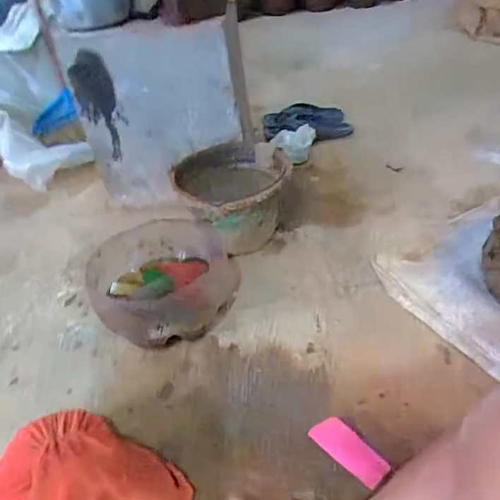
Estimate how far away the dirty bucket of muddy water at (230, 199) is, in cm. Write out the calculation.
Edge pixels: (169, 175), (290, 175)
Actual size ≈ 25.6 cm
Size in pixels = 290 - 169 = 121 px
Focal length ≈ 480 px
Depth = focal length * actual size / size in pixels = 480 * 25.6 / 121 = 101.6 cm
